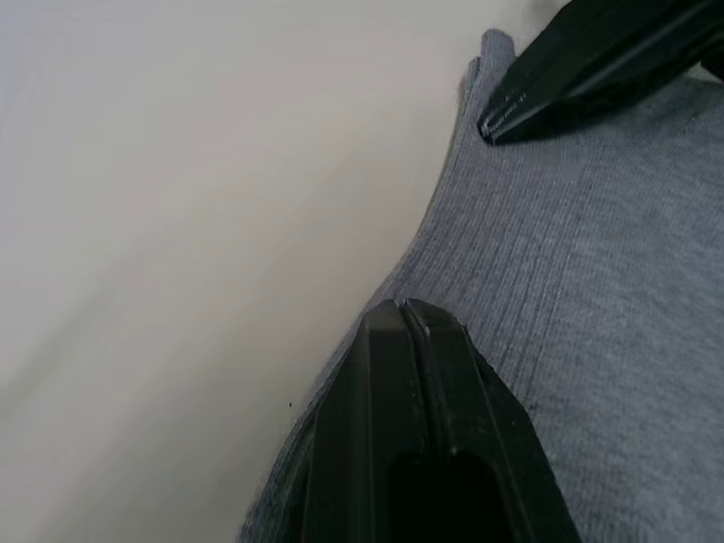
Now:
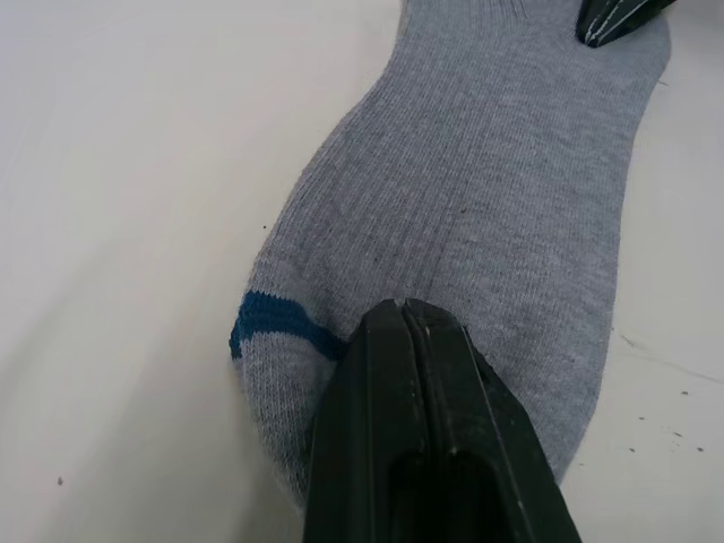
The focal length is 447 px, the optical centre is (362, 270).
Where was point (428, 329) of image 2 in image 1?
on the gripper
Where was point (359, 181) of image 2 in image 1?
hidden
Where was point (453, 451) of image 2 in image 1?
on the gripper
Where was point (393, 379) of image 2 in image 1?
on the gripper
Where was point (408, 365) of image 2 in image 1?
on the gripper
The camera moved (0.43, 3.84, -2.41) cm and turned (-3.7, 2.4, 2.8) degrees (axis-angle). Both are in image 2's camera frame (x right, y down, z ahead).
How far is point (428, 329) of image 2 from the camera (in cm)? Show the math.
Same point in image 1: it moves with the camera, so can't triangulate
Depth by eye ≈ 7.2 cm
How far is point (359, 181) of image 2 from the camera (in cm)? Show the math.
Same point in image 1: hidden, so can't triangulate
Depth by eye ≈ 10.6 cm
